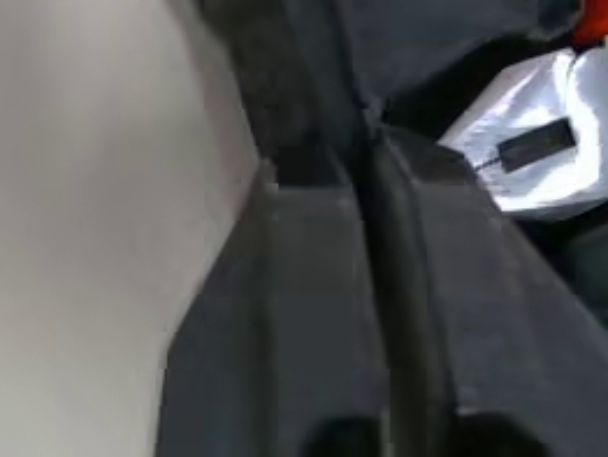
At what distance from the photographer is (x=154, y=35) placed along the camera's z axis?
119 millimetres

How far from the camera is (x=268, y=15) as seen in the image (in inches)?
3.85

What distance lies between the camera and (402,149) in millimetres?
92

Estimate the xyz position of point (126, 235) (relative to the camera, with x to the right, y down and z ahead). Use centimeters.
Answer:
(-2.2, 0.1, 11.3)

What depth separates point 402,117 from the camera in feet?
0.36

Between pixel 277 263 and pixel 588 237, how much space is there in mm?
61

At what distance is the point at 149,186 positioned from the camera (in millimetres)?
116

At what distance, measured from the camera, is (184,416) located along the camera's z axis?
0.216ft

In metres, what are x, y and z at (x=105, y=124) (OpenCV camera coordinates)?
(-0.025, -0.013, 0.114)

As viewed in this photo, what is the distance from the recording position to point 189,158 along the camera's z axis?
0.12 meters

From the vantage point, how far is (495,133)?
0.371 feet

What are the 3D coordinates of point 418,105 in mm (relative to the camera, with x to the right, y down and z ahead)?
(14, -15, 111)

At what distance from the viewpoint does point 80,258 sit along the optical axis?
4.33 inches

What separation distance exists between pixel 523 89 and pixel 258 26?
1.44 inches

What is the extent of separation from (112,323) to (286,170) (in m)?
0.03
